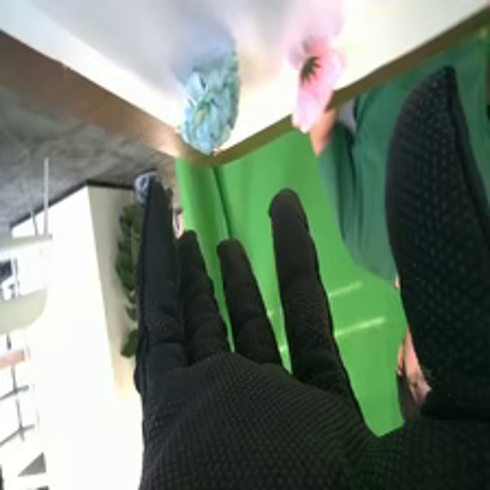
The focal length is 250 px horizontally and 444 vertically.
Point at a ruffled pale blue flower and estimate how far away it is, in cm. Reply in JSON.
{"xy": [213, 88], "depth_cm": 15.1}
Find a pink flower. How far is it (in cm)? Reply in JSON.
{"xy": [320, 66], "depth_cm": 17.9}
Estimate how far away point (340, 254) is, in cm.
121.9
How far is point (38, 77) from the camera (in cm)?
13.4
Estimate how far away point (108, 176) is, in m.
2.52
